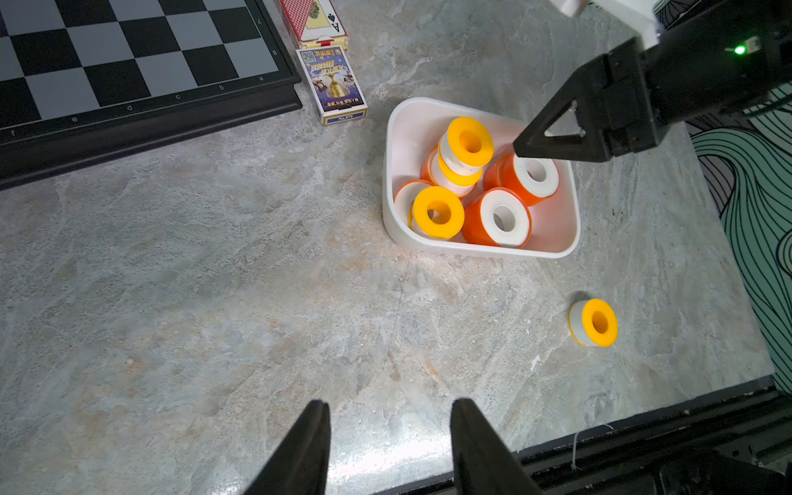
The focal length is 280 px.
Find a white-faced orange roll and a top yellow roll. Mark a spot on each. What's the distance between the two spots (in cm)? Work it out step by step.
White-faced orange roll: pixel (496, 213), depth ≈ 33.9 cm
Top yellow roll: pixel (471, 145), depth ≈ 32.9 cm
Gap across the image ≈ 8.2 cm
Depth gap = 33.9 − 32.9 = 1.0 cm
Total distance = √(gap across the image² + depth gap²) = √(8.2² + 1.0²) = 8.3 cm
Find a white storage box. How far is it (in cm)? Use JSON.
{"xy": [422, 117], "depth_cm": 33.9}
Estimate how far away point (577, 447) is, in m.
0.34
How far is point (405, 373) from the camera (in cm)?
30.4
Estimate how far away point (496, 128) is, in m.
0.36
